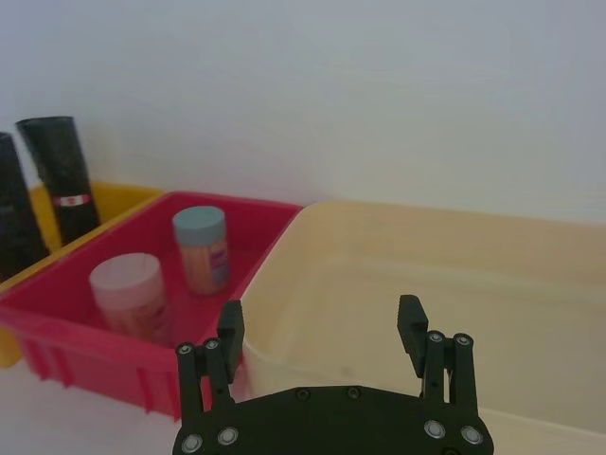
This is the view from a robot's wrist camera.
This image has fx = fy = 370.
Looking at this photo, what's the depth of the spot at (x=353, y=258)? 16.9 in
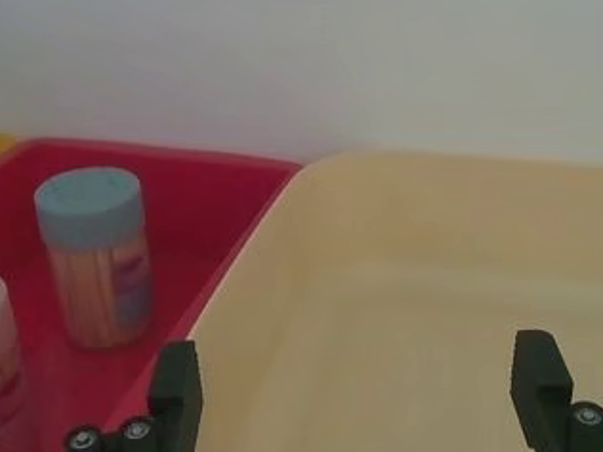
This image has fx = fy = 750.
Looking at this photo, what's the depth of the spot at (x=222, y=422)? 11.8 in
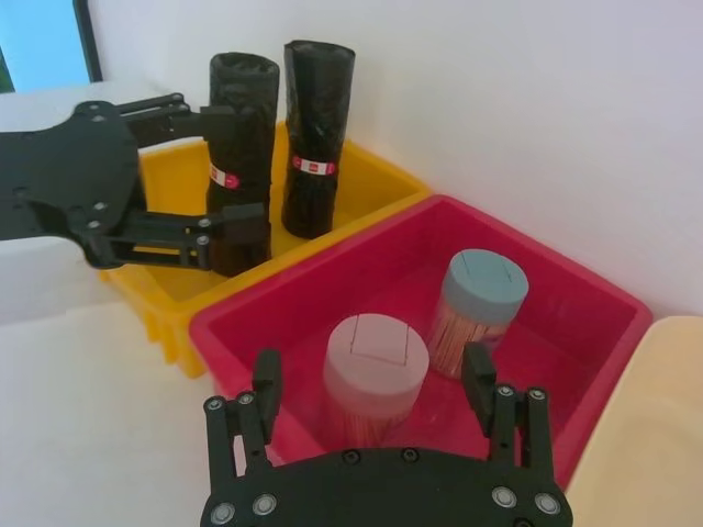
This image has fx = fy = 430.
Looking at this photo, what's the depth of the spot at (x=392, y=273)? 13.5 in
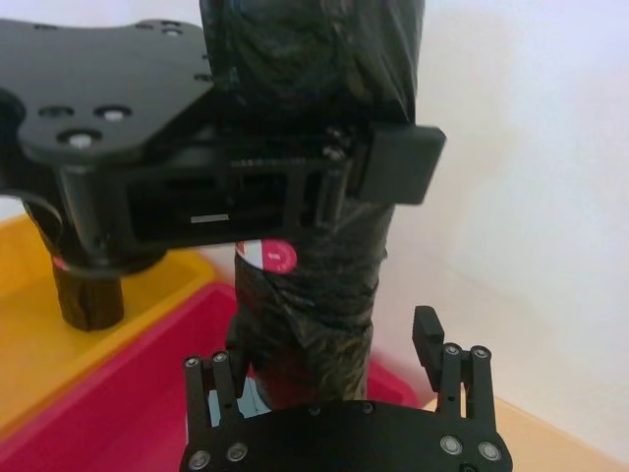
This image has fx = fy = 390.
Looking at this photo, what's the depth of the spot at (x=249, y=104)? 2.9 in
